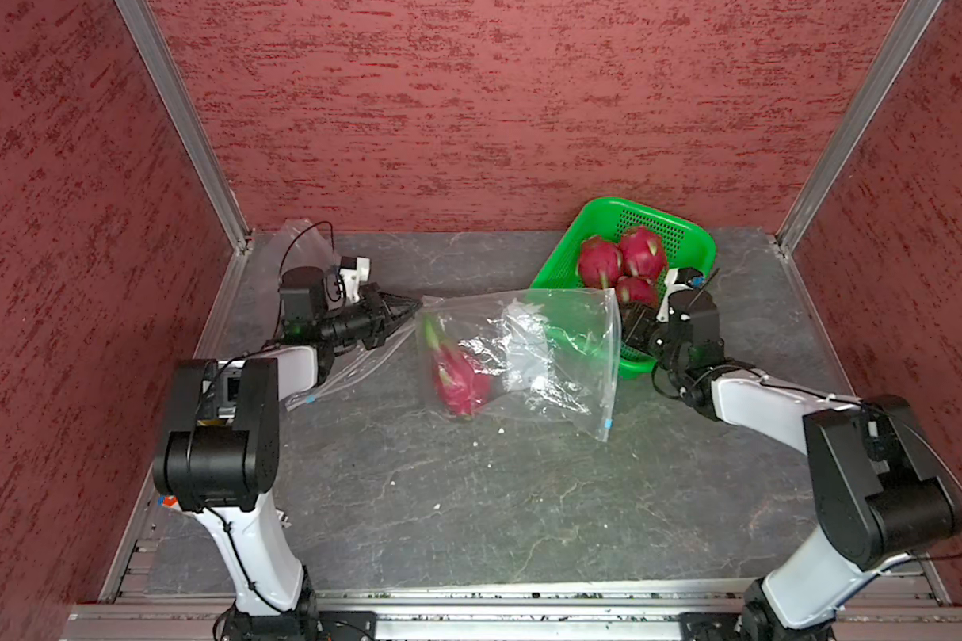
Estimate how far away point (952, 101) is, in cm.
83.8
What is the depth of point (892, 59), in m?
0.94
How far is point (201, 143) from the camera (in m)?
1.06
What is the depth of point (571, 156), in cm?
110.5
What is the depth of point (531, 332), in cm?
85.5
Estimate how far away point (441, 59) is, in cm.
95.3
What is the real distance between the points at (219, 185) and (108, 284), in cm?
35.3
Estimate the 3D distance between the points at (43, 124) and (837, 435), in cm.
95.2
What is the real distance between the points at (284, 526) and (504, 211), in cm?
72.0
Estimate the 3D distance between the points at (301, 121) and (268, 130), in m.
0.07
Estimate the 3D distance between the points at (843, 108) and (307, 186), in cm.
102.3
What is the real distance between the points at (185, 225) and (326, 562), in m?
0.65
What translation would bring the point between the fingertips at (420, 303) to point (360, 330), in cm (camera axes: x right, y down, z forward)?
-8.0, 3.9, -7.6
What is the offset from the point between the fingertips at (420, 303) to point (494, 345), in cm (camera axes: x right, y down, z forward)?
12.0, 6.2, -6.5
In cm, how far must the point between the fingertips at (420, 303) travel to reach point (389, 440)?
23.2
